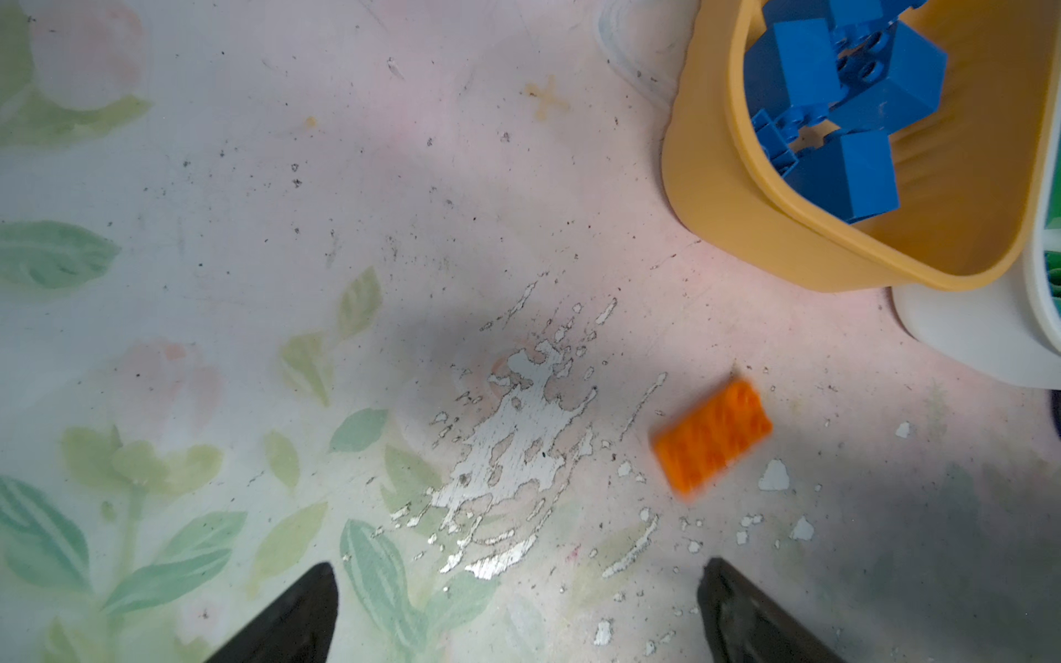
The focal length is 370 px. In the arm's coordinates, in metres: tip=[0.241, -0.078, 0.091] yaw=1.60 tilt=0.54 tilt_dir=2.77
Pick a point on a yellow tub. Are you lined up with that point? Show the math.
Yellow tub: at (727, 173)
Spot straight below the gripper: (471, 480)
Gap right in the picture ≈ 0.097 m
Gap up in the picture ≈ 0.123 m
Picture right, in the arm's axes = (cos(yaw), sin(yaw)) = (cos(1.60), sin(1.60)) = (-0.029, 1.000)
Picture up, in the arm's axes = (-sin(yaw), cos(yaw)) = (-1.000, -0.029)
Move = gap right · picture right + gap up · picture up = 0.097 · (-0.029, 1.000) + 0.123 · (-1.000, -0.029) = (-0.126, 0.093) m
Target = tip + move = (0.241, -0.078) + (-0.126, 0.093) = (0.115, 0.015) m
Distance to move = √((-0.126)² + 0.093²) = 0.157 m
Lined up (within 0.02 m)? 0.157 ≥ 0.02, so no
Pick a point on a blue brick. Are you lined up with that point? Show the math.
Blue brick: at (893, 72)
Spot straight below the gripper: (471, 480)
Gap right in the picture ≈ 0.210 m
Gap up in the picture ≈ 0.192 m
Picture right, in the arm's axes = (cos(yaw), sin(yaw)) = (cos(1.60), sin(1.60)) = (-0.029, 1.000)
Picture up, in the arm's axes = (-sin(yaw), cos(yaw)) = (-1.000, -0.029)
Move = gap right · picture right + gap up · picture up = 0.210 · (-0.029, 1.000) + 0.192 · (-1.000, -0.029) = (-0.198, 0.204) m
Target = tip + move = (0.241, -0.078) + (-0.198, 0.204) = (0.043, 0.126) m
Distance to move = √((-0.198)² + 0.204²) = 0.284 m
Lined up (within 0.02 m)? 0.284 ≥ 0.02, so no
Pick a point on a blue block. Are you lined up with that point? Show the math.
Blue block: at (841, 175)
Spot straight below the gripper: (471, 480)
Gap right in the picture ≈ 0.179 m
Gap up in the picture ≈ 0.140 m
Picture right, in the arm's axes = (cos(yaw), sin(yaw)) = (cos(1.60), sin(1.60)) = (-0.029, 1.000)
Picture up, in the arm's axes = (-sin(yaw), cos(yaw)) = (-1.000, -0.029)
Move = gap right · picture right + gap up · picture up = 0.179 · (-0.029, 1.000) + 0.140 · (-1.000, -0.029) = (-0.145, 0.175) m
Target = tip + move = (0.241, -0.078) + (-0.145, 0.175) = (0.096, 0.097) m
Distance to move = √((-0.145)² + 0.175²) = 0.227 m
Lined up (within 0.02 m)? 0.227 ≥ 0.02, so no
